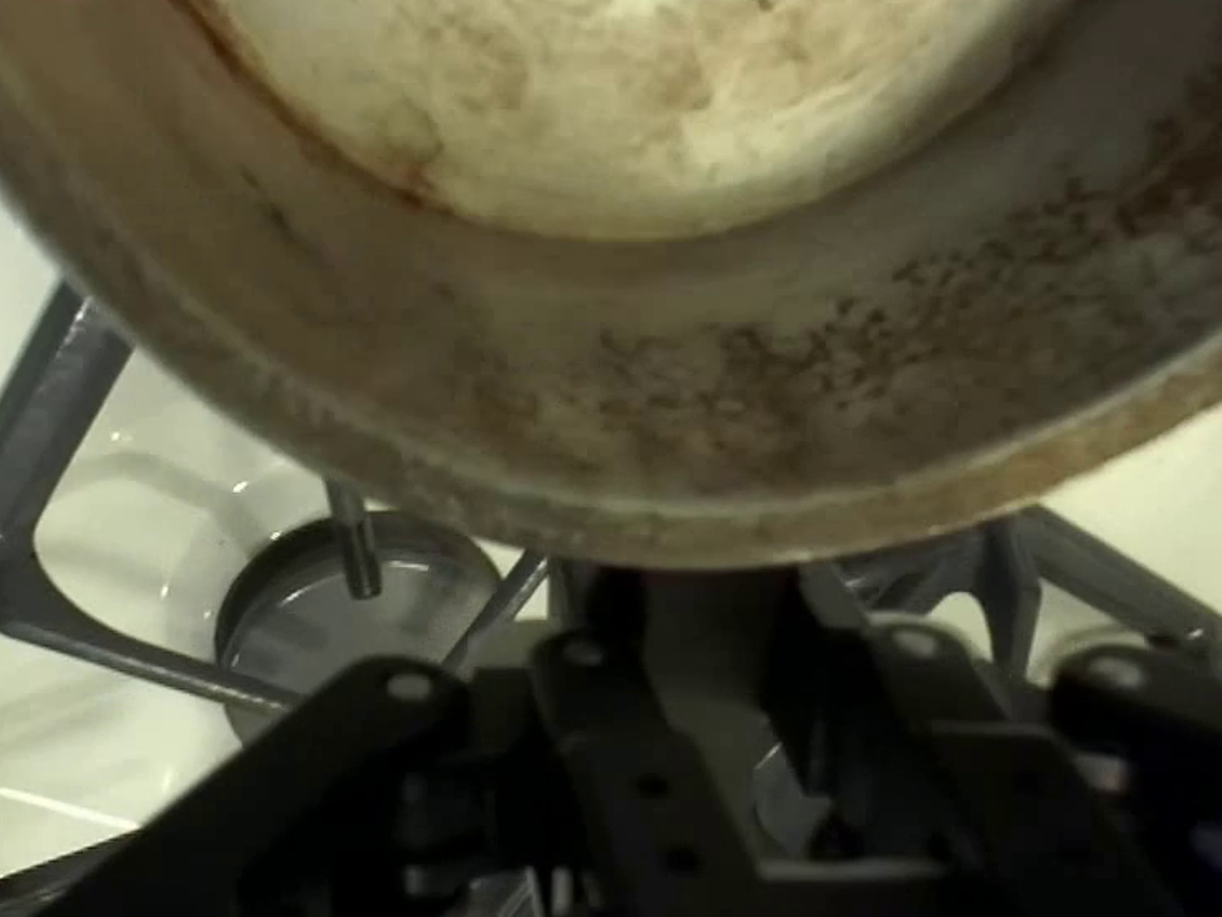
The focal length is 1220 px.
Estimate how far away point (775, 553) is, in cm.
12.3
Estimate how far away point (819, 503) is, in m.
0.122
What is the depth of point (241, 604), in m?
0.322
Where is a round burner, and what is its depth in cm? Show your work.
Position in the image: (302, 629)
Edges: (216, 628), (492, 564)
Size in pixels = √((492 - 216)² + (628 - 564)²) = 283 px
Physical size ≈ 7.6 cm
Distance = focal length × physical size / size in pixels = 1220 × 7.6 / 283 = 32.8 cm
